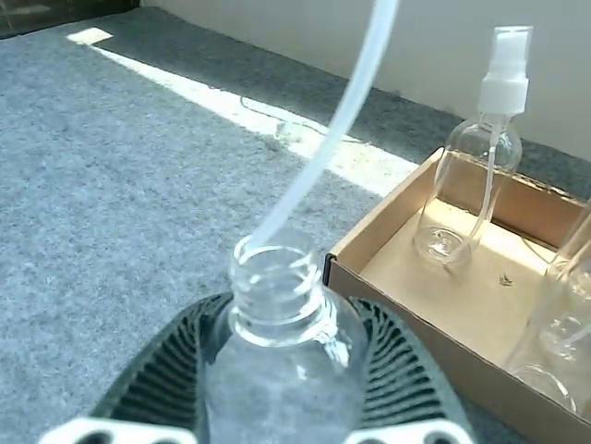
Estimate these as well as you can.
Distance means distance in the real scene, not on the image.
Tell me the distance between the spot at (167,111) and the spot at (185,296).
Best guess: 238 millimeters.

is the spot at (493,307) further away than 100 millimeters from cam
Yes.

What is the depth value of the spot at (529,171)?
Around 371 millimeters.

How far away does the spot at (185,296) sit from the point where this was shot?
Maybe 251 millimeters.

